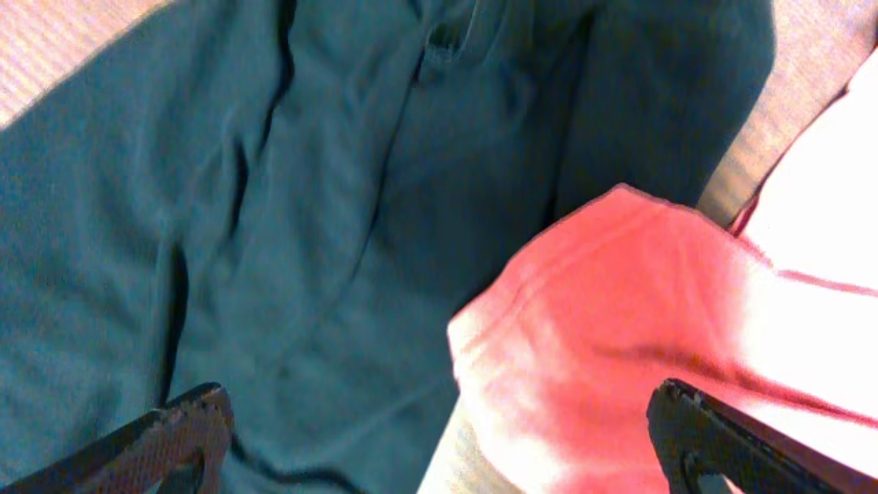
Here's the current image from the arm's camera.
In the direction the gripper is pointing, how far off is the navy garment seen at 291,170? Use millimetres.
116
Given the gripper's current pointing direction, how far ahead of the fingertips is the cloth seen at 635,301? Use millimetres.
99
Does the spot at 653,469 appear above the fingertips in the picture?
no
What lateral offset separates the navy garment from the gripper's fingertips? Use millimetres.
left 65
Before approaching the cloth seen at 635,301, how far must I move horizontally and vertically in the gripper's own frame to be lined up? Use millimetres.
right 88, down 38
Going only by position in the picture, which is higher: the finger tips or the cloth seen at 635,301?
the cloth seen at 635,301
